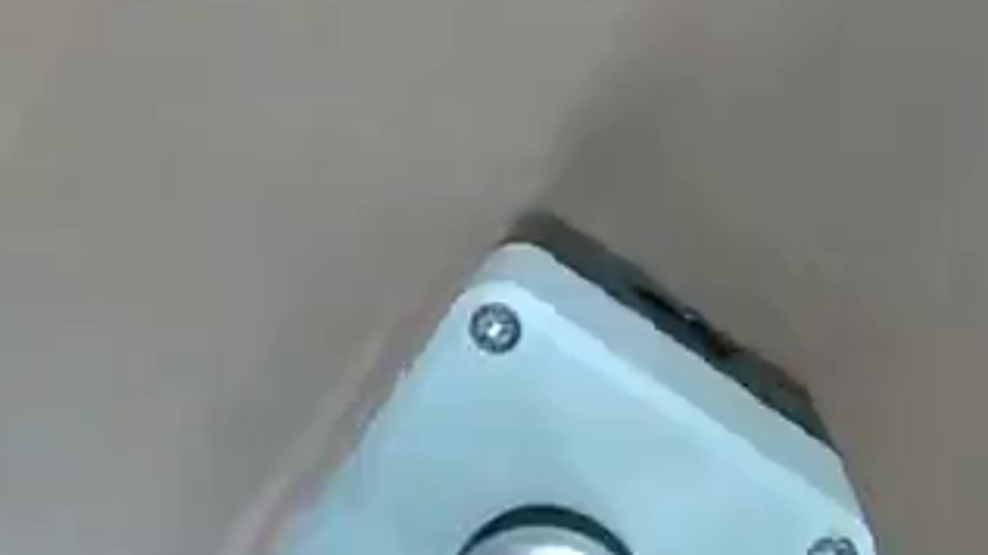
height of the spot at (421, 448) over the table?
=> 0.068 m
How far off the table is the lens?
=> 0.225 m
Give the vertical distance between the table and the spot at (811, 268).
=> 0.000 m
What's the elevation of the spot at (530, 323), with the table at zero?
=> 0.067 m
